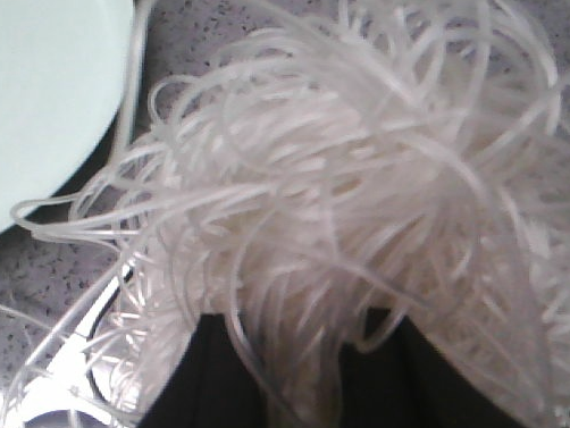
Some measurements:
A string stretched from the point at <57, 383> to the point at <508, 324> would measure 13 centimeters.
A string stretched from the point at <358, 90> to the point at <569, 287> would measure 8 centimeters.
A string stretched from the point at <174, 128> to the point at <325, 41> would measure 4 centimeters.
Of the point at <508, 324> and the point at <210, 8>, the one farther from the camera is the point at <210, 8>.
